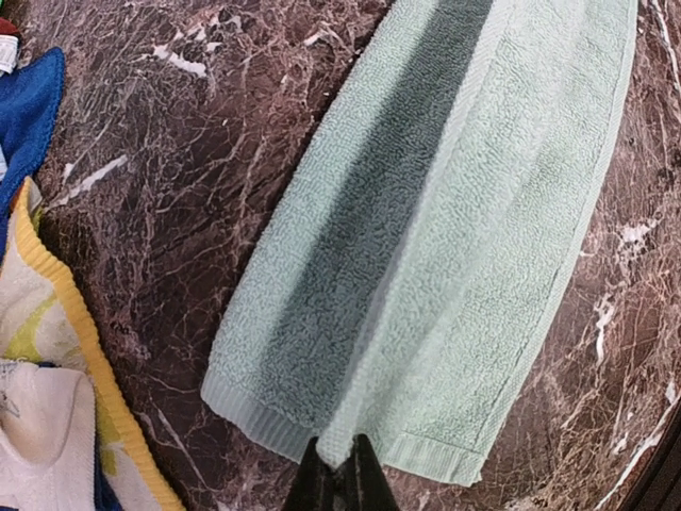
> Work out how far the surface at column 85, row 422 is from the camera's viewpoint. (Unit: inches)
Approximately 5.4 in.
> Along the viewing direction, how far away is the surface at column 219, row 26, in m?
The surface at column 219, row 26 sits about 0.148 m away.
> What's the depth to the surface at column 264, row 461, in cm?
Somewhere near 14.5 cm.
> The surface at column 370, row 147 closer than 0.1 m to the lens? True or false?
false
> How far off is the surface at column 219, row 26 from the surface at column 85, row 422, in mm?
204 mm or so.
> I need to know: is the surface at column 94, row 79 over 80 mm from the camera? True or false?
true
